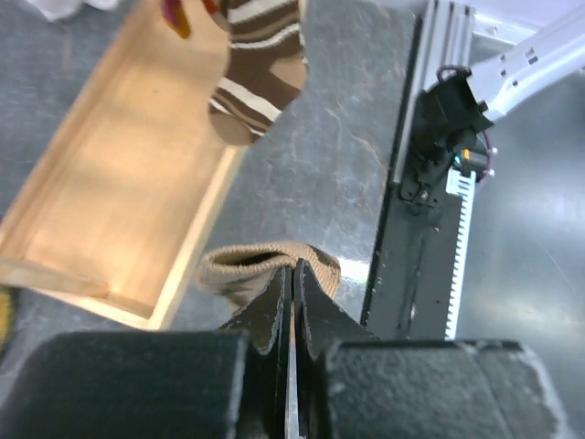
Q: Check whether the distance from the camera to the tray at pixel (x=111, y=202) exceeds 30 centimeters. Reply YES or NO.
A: YES
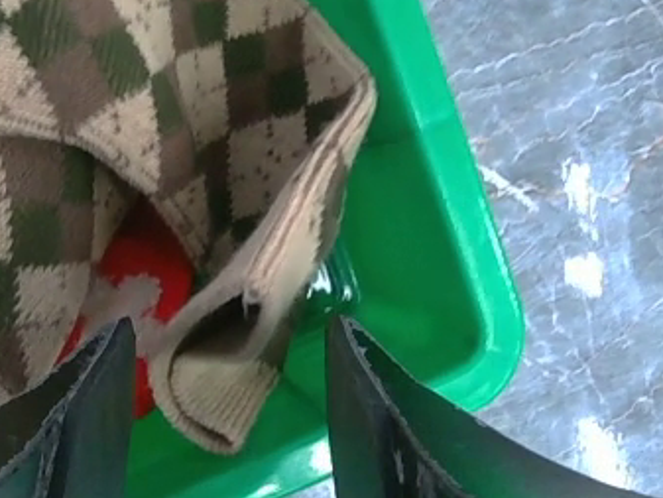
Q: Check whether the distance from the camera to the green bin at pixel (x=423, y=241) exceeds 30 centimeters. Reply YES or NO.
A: NO
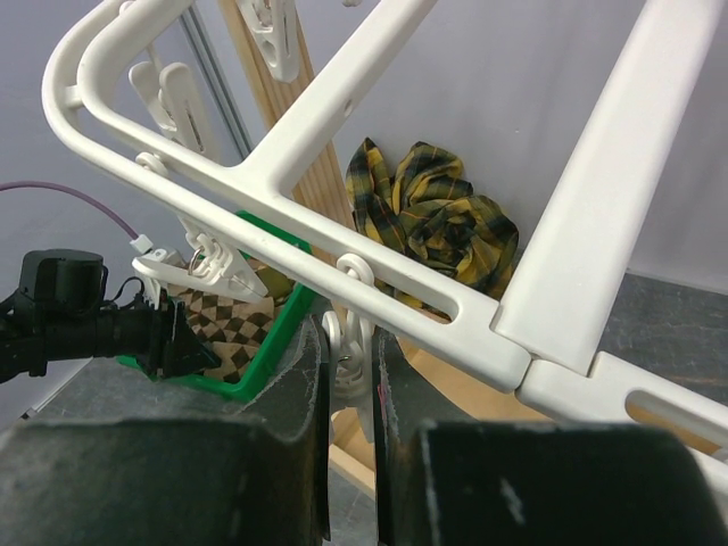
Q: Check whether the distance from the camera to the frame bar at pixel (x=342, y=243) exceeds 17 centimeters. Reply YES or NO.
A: NO
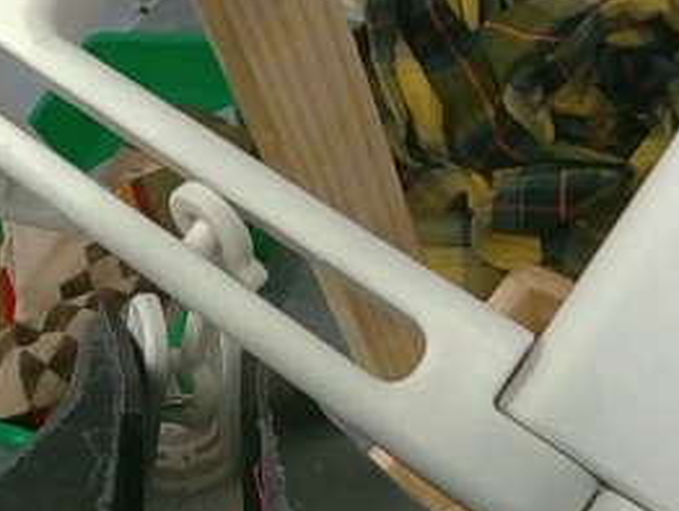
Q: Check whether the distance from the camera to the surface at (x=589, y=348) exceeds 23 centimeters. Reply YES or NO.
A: NO
